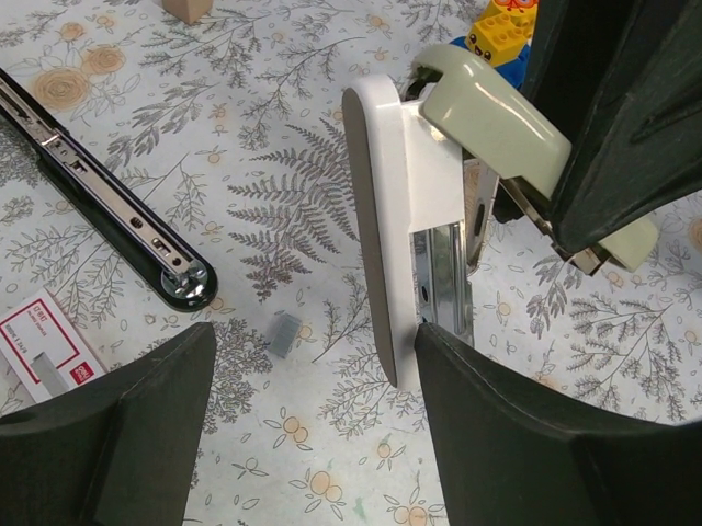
Input: Calculate the distance from the surface at (416, 107) to the surface at (364, 410). (in inches) No need to be exact.
Output: 8
Input: Guess how far the surface at (416, 107) is from the lens. (in inches) No need to be exact.
Output: 5
Input: depth from camera for the surface at (281, 375)
(in inches) No need to be exact.
Output: 11
Input: Tell me if the surface at (364, 410) is nearer to the camera than 7 in. (Y/N)
Output: N.
Input: I need to know which is nearer the camera, the surface at (324, 88) or the surface at (56, 208).
Output: surface at (56, 208)
